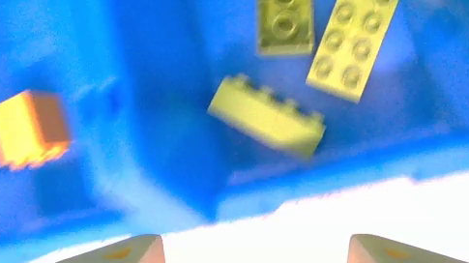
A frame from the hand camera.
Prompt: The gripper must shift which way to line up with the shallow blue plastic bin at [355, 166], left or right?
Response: right

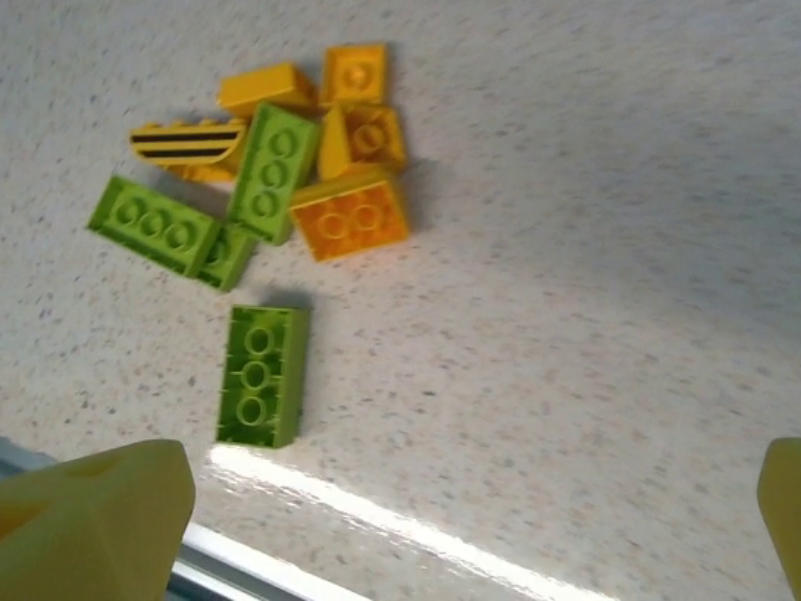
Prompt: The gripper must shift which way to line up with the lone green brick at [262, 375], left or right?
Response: left

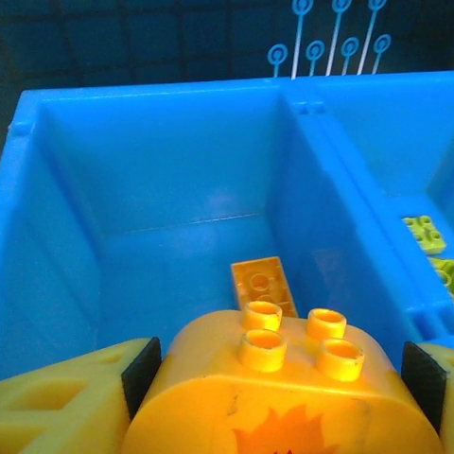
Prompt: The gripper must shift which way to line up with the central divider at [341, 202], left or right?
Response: right

